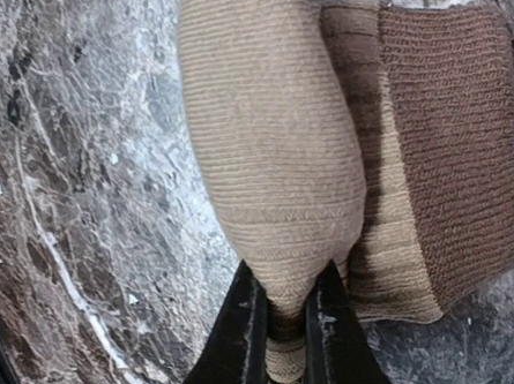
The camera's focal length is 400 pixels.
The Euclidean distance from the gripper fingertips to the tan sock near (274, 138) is 3.3 centimeters.
